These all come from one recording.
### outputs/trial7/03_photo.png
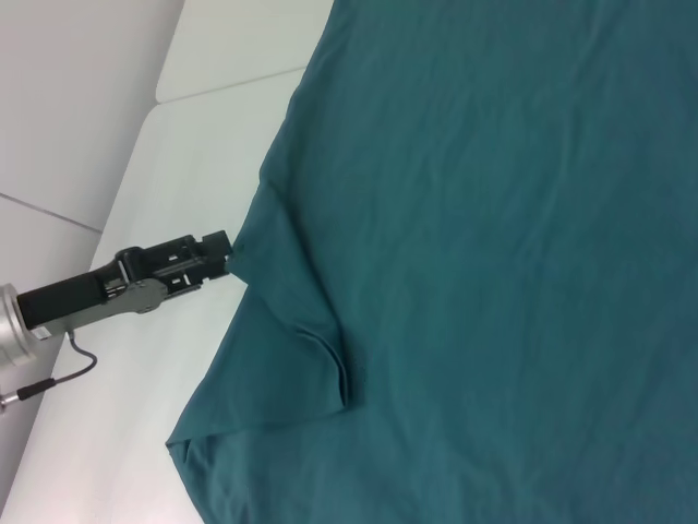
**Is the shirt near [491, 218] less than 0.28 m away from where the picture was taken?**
No.

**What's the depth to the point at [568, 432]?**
Somewhere near 0.314 m.

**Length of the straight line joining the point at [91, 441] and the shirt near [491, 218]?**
0.466 m or so.

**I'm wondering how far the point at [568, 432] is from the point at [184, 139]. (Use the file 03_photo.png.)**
Looks like 0.541 m.

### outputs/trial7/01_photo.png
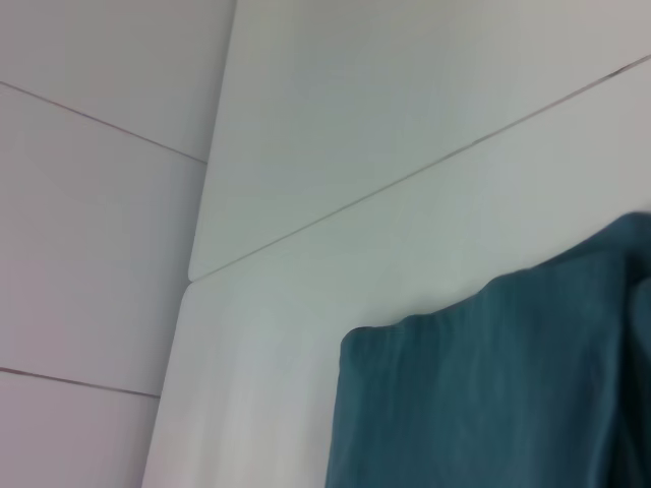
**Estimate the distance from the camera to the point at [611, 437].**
About 0.302 m.

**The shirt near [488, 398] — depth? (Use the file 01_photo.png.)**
I'd say 0.378 m.

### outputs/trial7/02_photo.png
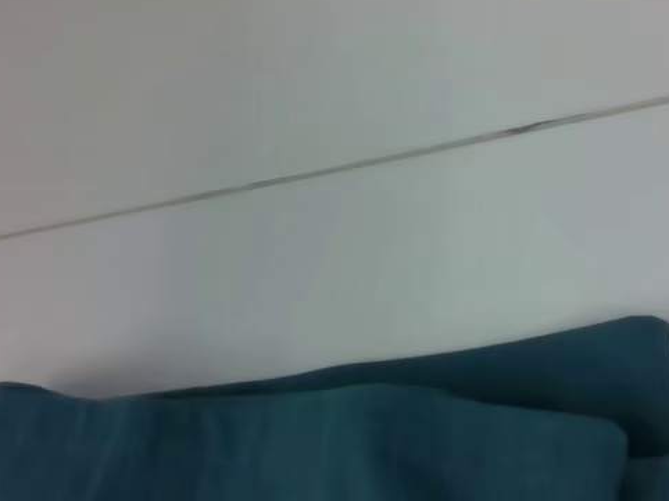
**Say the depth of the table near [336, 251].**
The camera is 0.318 m from the table near [336, 251].

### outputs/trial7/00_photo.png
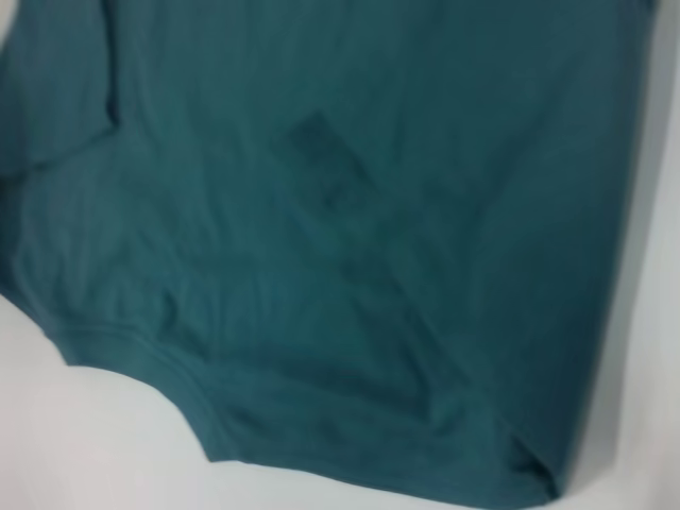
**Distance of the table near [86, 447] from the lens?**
Approximately 0.396 m.

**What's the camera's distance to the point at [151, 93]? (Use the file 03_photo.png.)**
It's 0.841 m away.

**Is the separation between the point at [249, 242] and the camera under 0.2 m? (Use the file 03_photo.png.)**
No.

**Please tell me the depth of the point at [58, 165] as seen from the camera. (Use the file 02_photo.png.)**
Depth: 0.419 m.

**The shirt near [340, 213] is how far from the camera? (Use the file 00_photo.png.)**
Approximately 0.296 m.

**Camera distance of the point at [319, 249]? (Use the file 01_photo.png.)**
0.625 m from the camera.

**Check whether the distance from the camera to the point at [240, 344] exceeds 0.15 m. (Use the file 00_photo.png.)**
Yes.

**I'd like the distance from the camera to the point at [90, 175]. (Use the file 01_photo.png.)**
Looks like 0.908 m.

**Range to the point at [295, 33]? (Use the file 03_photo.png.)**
Its depth is about 0.624 m.

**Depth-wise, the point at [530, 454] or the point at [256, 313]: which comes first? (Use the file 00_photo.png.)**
Looks like the point at [530, 454].

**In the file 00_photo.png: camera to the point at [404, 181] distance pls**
The point at [404, 181] sits about 0.278 m away.

